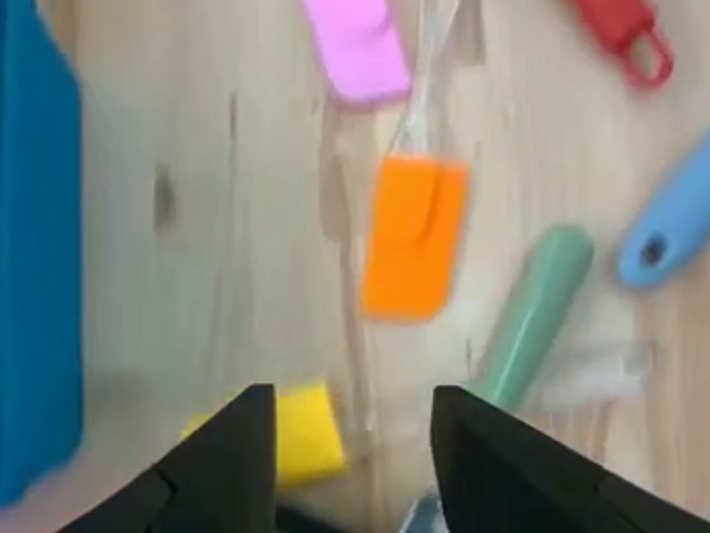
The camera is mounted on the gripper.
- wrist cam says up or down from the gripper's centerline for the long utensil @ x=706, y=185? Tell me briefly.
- Up, as the camera sees it.
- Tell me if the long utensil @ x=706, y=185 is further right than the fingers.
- Yes
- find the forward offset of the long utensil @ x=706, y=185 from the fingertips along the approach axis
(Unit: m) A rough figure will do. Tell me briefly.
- 0.13 m forward.
